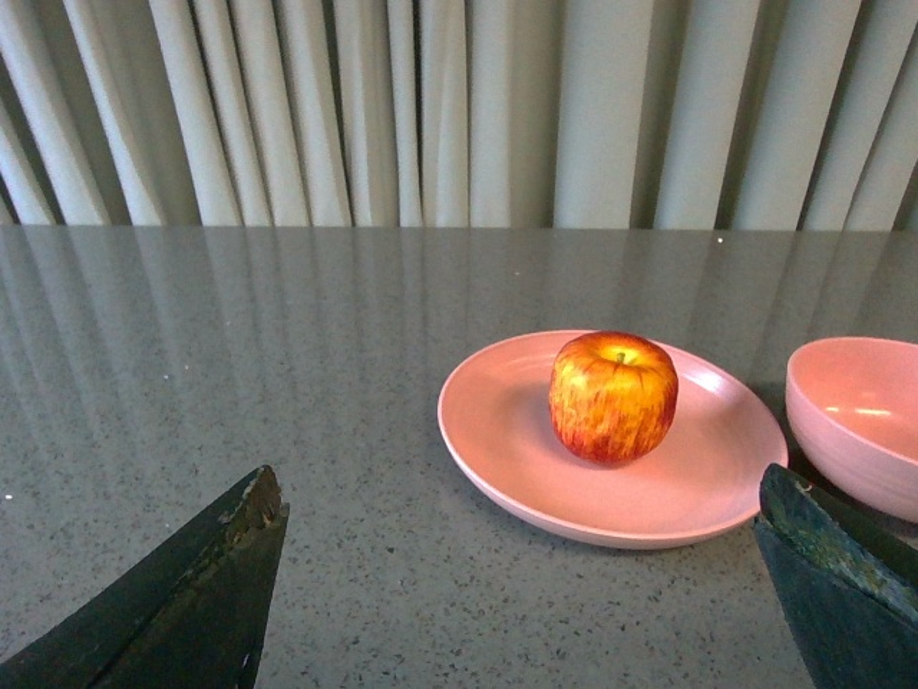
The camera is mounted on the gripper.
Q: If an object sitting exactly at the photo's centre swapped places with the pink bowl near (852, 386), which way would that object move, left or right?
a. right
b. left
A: a
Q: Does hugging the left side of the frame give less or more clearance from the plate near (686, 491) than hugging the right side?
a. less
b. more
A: b
